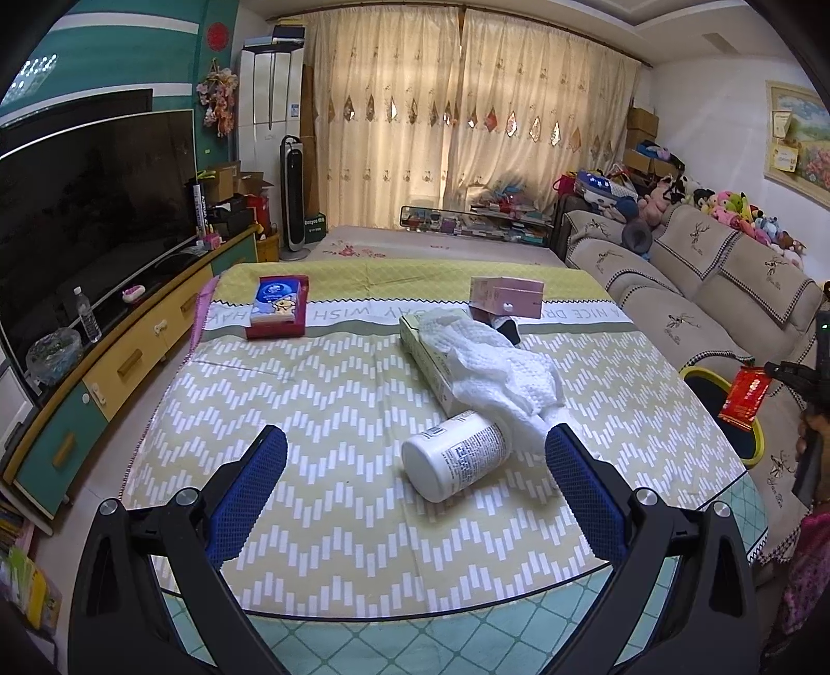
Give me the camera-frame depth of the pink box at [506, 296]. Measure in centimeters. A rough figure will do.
The camera is 29 cm from the pink box at [506, 296].
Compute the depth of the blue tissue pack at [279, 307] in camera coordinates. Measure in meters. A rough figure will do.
Roughly 0.32 m.
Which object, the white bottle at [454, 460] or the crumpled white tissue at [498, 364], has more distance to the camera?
The crumpled white tissue sits farther back.
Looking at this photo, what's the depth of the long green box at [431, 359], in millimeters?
The long green box at [431, 359] sits about 271 mm away.
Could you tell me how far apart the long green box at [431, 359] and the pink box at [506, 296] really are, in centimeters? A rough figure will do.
It's about 10 cm.
